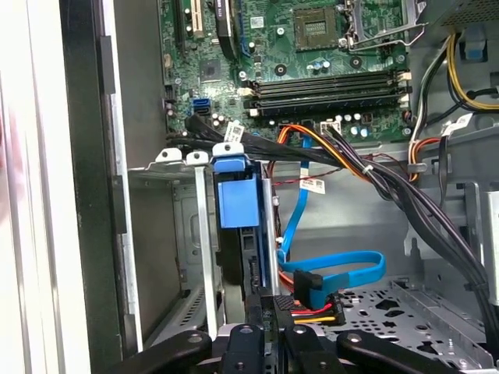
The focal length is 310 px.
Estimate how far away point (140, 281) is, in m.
0.213
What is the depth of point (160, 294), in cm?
25.1
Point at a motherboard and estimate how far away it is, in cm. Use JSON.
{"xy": [263, 65], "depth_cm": 31.3}
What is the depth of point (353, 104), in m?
0.292
